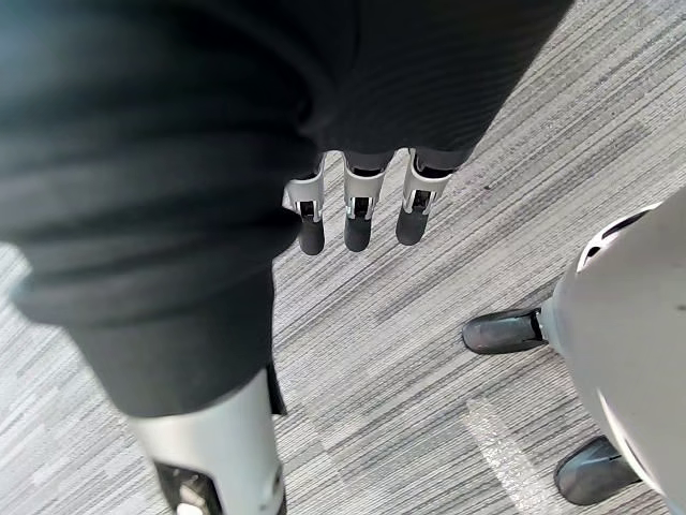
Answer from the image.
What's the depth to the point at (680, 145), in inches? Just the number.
18.7
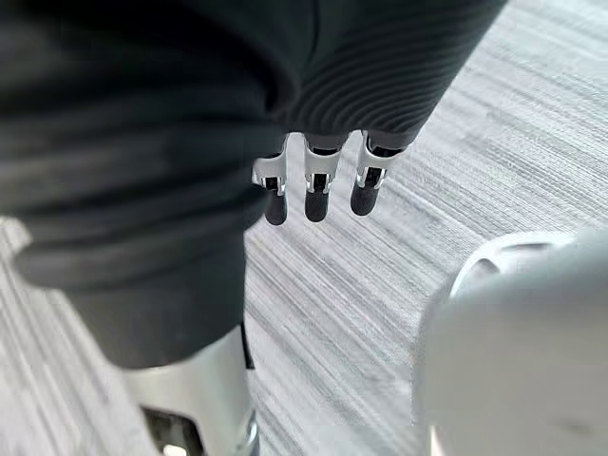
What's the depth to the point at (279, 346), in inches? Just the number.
21.9
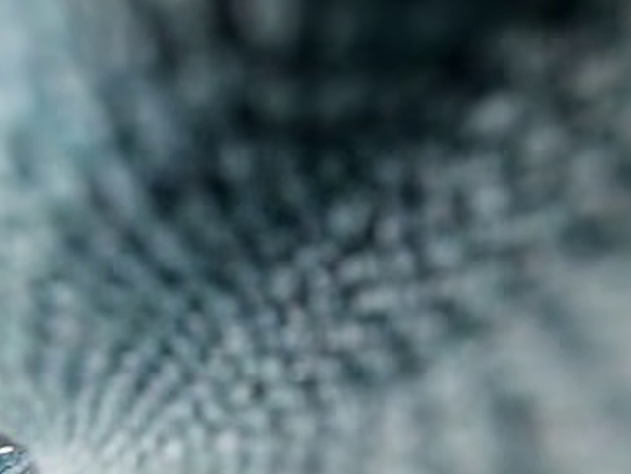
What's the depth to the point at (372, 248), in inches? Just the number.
2.5
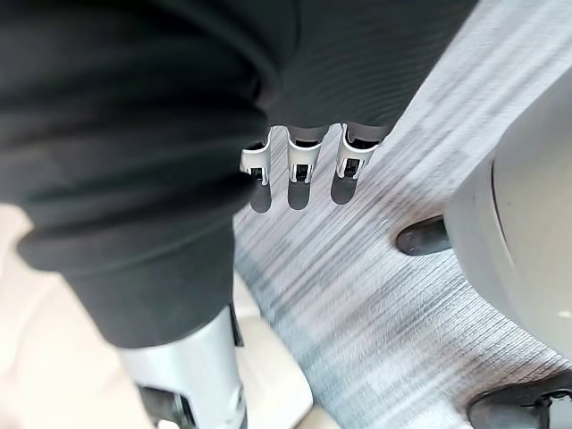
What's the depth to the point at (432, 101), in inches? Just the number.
20.7
